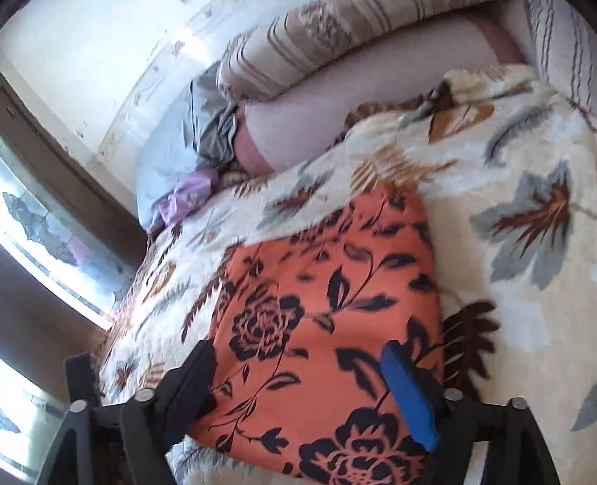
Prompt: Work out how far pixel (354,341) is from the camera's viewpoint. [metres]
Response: 0.155 meters

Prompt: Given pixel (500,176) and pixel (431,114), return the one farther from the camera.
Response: pixel (431,114)

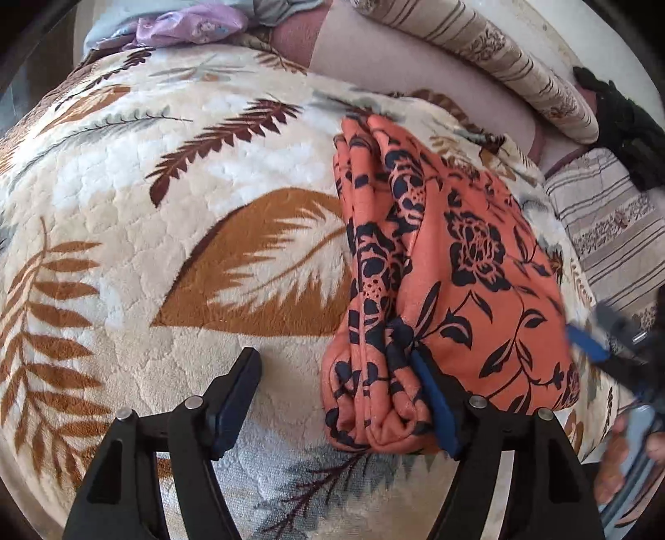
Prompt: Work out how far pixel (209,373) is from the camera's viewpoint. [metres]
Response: 0.106 meters

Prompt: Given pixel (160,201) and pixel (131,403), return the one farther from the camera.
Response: pixel (160,201)

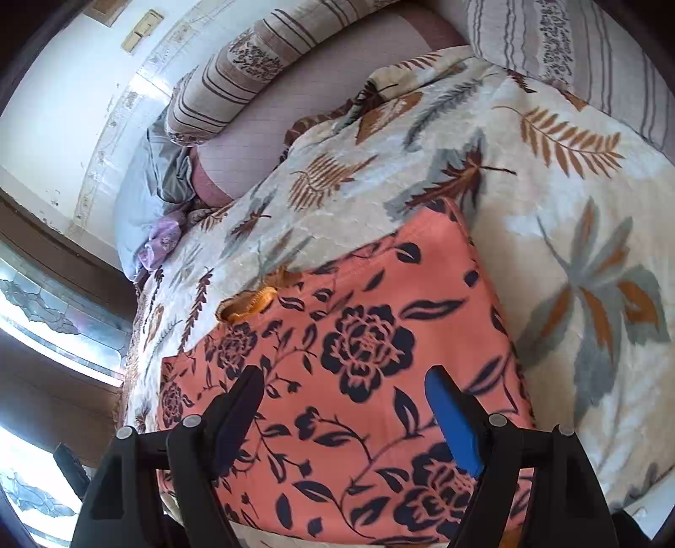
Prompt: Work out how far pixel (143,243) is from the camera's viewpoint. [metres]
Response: 0.669 meters

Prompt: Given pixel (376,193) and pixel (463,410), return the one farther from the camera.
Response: pixel (376,193)

